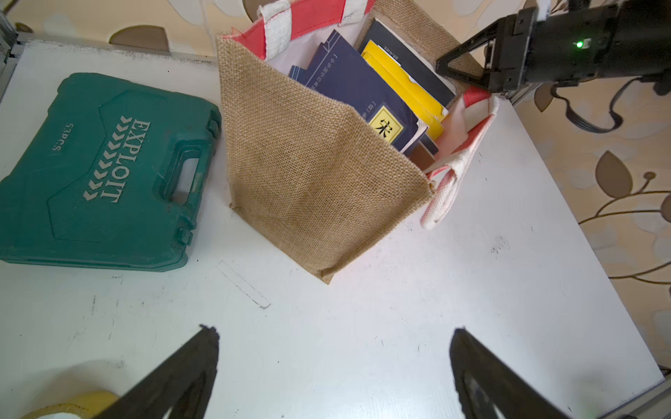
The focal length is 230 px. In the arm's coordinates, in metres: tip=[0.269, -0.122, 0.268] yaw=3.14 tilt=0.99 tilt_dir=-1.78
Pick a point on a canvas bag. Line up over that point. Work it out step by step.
Canvas bag: at (325, 186)
Spot straight below the gripper: (277, 341)
Error right in the image ~ 0.009 m
Error up in the image ~ 0.104 m
Image right, in the arm's axes = (cos(yaw), sin(yaw)) = (cos(3.14), sin(3.14)) = (-1.000, 0.002)
Image up, in the arm's axes = (-sin(yaw), cos(yaw)) = (-0.002, -1.000)
Move = error right * image right + error up * image up = 0.009 * (-1.000, 0.002) + 0.104 * (-0.002, -1.000) = (-0.009, -0.104) m
Goal = tip + move = (0.269, -0.122) + (-0.009, -0.104) = (0.260, -0.226) m
Length of the move = sqrt((-0.009)**2 + (-0.104)**2) = 0.104 m
Lined up already (within 0.02 m)? 0.104 >= 0.02, so no
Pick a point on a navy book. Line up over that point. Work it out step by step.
Navy book: at (341, 76)
Spot straight below the gripper: (277, 341)
Error right in the image ~ 0.025 m
Error up in the image ~ 0.240 m
Image right, in the arm's axes = (cos(yaw), sin(yaw)) = (cos(3.14), sin(3.14)) = (-1.000, 0.002)
Image up, in the arm's axes = (-sin(yaw), cos(yaw)) = (-0.002, -1.000)
Move = error right * image right + error up * image up = 0.025 * (-1.000, 0.002) + 0.240 * (-0.002, -1.000) = (-0.025, -0.240) m
Goal = tip + move = (0.269, -0.122) + (-0.025, -0.240) = (0.244, -0.362) m
Length of the move = sqrt((-0.025)**2 + (-0.240)**2) = 0.241 m
Lined up already (within 0.02 m)? 0.241 >= 0.02, so no
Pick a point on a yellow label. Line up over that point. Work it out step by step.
Yellow label: at (385, 124)
Spot straight below the gripper: (277, 341)
Error right in the image ~ 0.081 m
Error up in the image ~ 0.202 m
Image right, in the arm's axes = (cos(yaw), sin(yaw)) = (cos(3.14), sin(3.14)) = (-1.000, 0.002)
Image up, in the arm's axes = (-sin(yaw), cos(yaw)) = (-0.002, -1.000)
Move = error right * image right + error up * image up = 0.081 * (-1.000, 0.002) + 0.202 * (-0.002, -1.000) = (-0.081, -0.202) m
Goal = tip + move = (0.269, -0.122) + (-0.081, -0.202) = (0.188, -0.324) m
Length of the move = sqrt((-0.081)**2 + (-0.202)**2) = 0.218 m
Lined up already (within 0.02 m)? 0.218 >= 0.02, so no
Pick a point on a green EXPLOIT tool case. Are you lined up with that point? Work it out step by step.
Green EXPLOIT tool case: at (89, 211)
Spot straight below the gripper: (277, 341)
Error right in the image ~ -0.228 m
Error up in the image ~ 0.123 m
Image right, in the arm's axes = (cos(yaw), sin(yaw)) = (cos(3.14), sin(3.14)) = (-1.000, 0.002)
Image up, in the arm's axes = (-sin(yaw), cos(yaw)) = (-0.002, -1.000)
Move = error right * image right + error up * image up = -0.228 * (-1.000, 0.002) + 0.123 * (-0.002, -1.000) = (0.228, -0.123) m
Goal = tip + move = (0.269, -0.122) + (0.228, -0.123) = (0.497, -0.245) m
Length of the move = sqrt(0.228**2 + (-0.123)**2) = 0.259 m
Lined up (within 0.02 m)? 0.259 >= 0.02, so no
